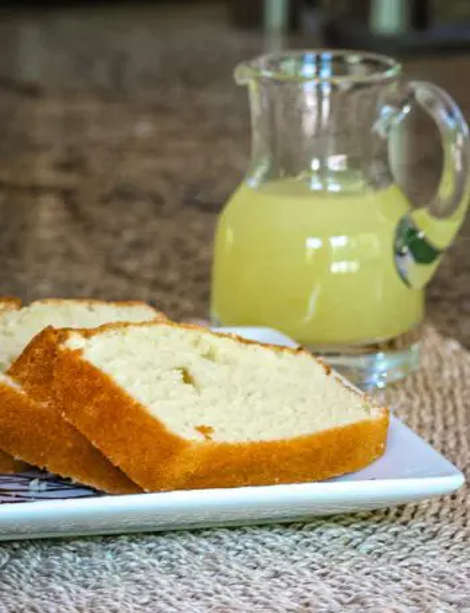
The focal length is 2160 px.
[INFO] distance from camera to the yellow liquid (centimeters): 76
[INFO] camera proximity the spot at pixel (312, 134) vs the slice of pound cake located at (210, 408): slice of pound cake located at (210, 408)
[INFO] sensor-to-spot at pixel (262, 262) distance (centimeters): 77
[INFO] the yellow liquid located at (312, 263) → the slice of pound cake located at (210, 408) length (centimeters): 14
[INFO] the spot at pixel (177, 460) depth estimate (centimeters): 61
